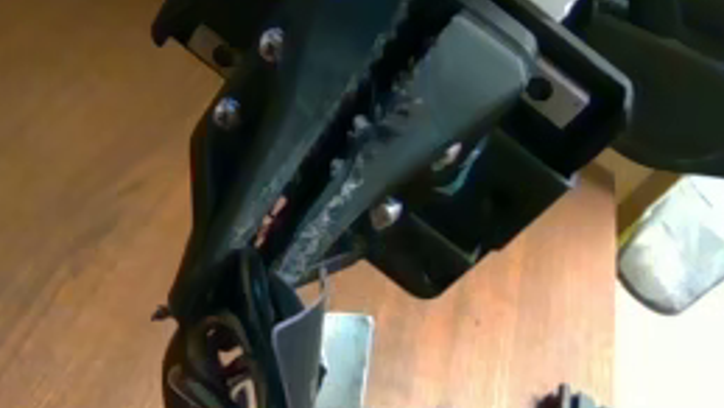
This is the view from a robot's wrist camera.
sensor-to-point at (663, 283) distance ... 229 centimeters
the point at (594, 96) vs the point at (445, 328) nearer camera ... the point at (594, 96)
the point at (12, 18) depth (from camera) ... 65 centimeters
